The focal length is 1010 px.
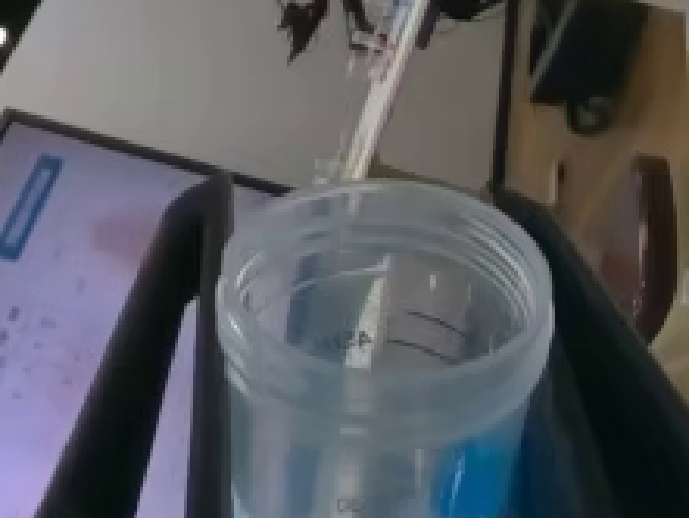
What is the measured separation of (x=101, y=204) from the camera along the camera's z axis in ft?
10.898

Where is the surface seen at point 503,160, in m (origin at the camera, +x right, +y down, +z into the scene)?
(0.673, -0.421, 4.383)

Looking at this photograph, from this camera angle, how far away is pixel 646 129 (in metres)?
2.719

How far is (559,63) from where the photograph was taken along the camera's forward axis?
2.982m

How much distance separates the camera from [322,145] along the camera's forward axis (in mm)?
3982

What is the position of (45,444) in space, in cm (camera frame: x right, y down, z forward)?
(-84.8, 52.4, 279.1)

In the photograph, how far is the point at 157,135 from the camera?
385.8 centimetres

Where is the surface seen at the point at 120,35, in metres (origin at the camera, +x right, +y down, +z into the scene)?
(-0.937, -0.926, 4.132)

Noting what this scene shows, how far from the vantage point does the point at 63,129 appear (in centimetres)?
349.0

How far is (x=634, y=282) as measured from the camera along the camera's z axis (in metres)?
1.239

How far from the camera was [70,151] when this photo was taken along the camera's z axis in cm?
343.9

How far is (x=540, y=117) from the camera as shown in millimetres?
3921
